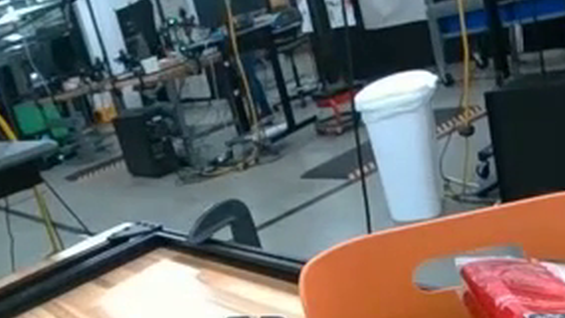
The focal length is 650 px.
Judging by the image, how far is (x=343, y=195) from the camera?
342.2 centimetres

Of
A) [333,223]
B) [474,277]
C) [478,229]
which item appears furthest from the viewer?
[333,223]

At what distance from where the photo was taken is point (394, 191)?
2870 millimetres

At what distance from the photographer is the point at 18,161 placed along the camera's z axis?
1.044 meters

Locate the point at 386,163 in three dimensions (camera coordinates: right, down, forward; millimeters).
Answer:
(434, 28, 2847)

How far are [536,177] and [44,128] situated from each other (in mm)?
4029

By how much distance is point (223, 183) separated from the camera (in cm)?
419.3

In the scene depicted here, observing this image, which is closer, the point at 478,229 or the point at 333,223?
the point at 478,229

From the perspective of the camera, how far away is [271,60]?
15.692 ft

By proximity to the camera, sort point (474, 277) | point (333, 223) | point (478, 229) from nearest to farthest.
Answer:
point (474, 277) < point (478, 229) < point (333, 223)

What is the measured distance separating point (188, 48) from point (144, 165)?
0.949 metres

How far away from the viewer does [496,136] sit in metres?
2.495

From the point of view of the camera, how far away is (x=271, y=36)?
4719 millimetres

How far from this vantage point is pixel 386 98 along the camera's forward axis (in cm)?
275.9

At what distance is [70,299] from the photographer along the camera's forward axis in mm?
731

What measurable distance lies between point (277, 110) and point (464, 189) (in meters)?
2.188

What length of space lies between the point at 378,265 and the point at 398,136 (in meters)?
2.449

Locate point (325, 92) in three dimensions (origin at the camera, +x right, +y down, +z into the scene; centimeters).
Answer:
(30.4, -49.4, 507.3)

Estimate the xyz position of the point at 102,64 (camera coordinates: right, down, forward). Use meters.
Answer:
(-1.455, -0.757, 5.160)

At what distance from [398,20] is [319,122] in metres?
1.195

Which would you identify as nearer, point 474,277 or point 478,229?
point 474,277

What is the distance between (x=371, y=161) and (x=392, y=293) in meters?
3.513
